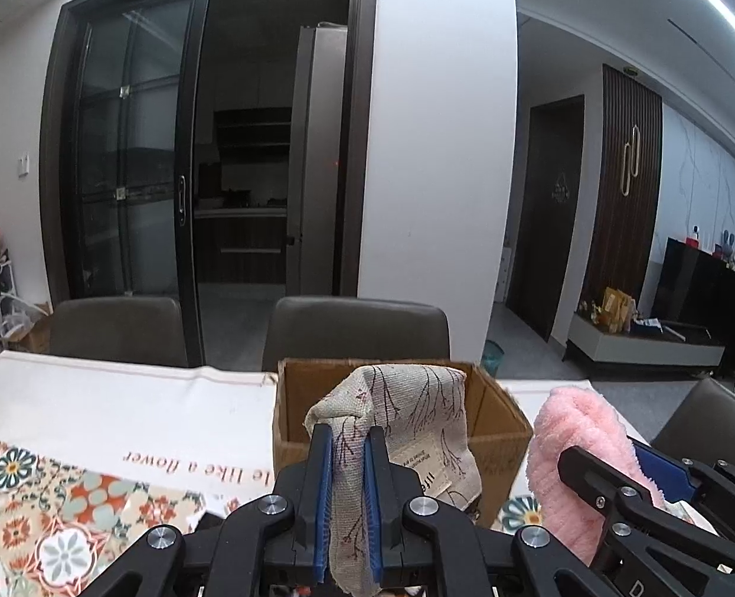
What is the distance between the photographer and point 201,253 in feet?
10.57

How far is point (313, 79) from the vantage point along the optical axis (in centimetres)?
138.1

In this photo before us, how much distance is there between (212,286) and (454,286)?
8.645ft

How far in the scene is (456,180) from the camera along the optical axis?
134.2 centimetres

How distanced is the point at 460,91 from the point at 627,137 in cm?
172.8

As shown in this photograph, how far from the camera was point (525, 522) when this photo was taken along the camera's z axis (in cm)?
34.6

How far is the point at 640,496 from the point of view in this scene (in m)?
0.09

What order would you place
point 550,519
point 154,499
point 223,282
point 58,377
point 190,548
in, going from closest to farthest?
point 190,548 < point 550,519 < point 154,499 < point 58,377 < point 223,282

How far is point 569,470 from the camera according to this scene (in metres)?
0.13

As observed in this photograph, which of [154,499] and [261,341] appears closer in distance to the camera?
[154,499]

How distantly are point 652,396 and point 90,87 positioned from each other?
3930 mm

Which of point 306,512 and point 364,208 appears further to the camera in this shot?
point 364,208

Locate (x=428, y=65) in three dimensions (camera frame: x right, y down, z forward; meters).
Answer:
(0.244, -0.910, 1.190)

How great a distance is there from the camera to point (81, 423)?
422 mm

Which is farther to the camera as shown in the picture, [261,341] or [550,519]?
[261,341]

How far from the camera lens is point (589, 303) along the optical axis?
229.5cm

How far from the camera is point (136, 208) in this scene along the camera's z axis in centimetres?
137.1

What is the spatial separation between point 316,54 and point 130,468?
164.1cm

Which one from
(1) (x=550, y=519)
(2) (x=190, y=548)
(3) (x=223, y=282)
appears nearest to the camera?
(2) (x=190, y=548)

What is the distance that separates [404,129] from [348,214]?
400mm

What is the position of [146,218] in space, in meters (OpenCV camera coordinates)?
(-0.982, -0.392, 1.393)

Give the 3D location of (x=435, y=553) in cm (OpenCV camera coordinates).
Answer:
(1.5, 5.1, 5.9)

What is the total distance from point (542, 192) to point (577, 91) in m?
1.06
